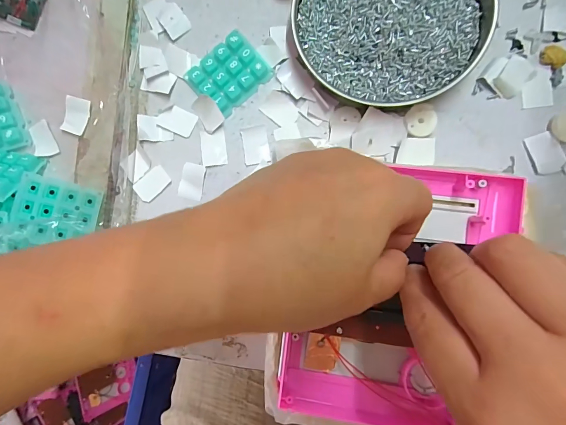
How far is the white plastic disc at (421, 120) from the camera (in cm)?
24.6
